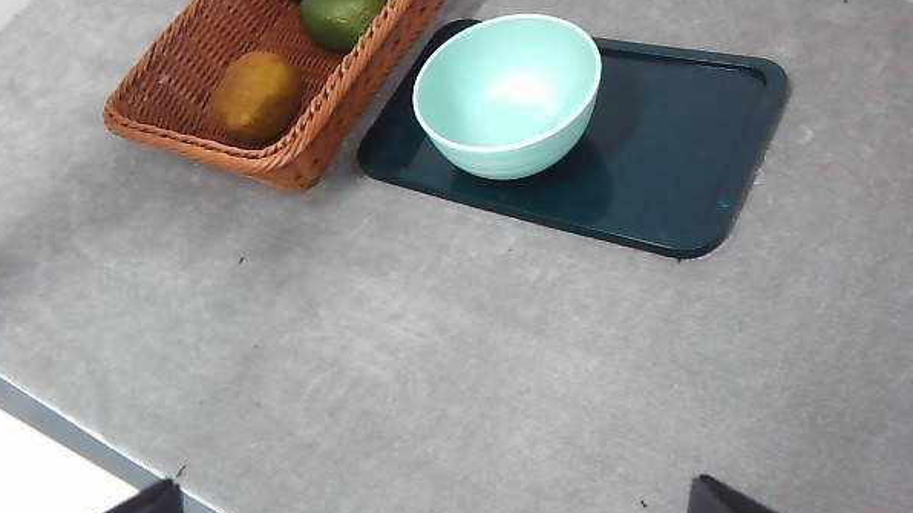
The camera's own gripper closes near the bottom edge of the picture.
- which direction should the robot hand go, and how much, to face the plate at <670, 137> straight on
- right 15.3 centimetres, up 2.8 centimetres
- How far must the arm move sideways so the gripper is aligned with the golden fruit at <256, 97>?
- left 12.8 centimetres
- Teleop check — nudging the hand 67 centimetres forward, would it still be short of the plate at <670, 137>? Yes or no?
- no
